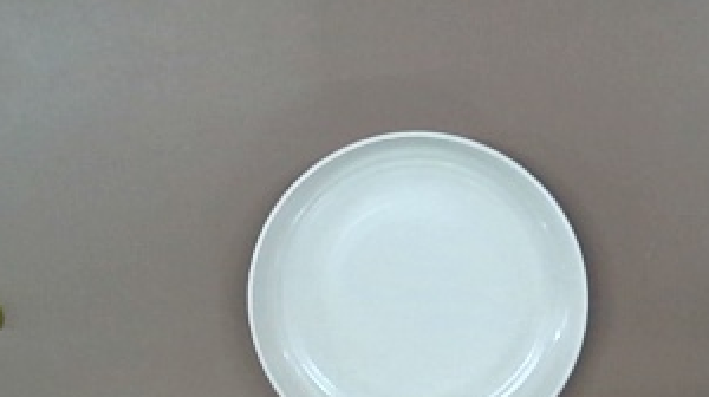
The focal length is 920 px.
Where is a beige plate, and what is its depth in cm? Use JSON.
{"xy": [417, 296], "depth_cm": 55.2}
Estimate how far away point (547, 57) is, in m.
0.537
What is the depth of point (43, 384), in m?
0.572
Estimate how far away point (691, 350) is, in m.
0.553
